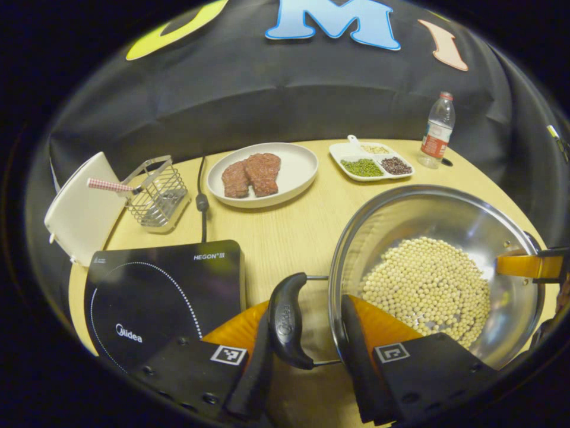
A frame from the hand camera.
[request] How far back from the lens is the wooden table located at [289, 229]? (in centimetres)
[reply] around 27.1 cm
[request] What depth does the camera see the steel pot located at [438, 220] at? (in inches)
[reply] around 7.4 in
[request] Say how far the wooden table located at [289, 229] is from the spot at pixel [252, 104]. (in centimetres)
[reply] around 37.4 cm
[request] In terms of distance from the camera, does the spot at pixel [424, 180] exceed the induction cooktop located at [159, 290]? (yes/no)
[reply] yes
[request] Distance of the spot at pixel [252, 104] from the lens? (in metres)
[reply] around 0.403 m
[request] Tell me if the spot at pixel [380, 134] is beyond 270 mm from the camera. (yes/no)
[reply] yes
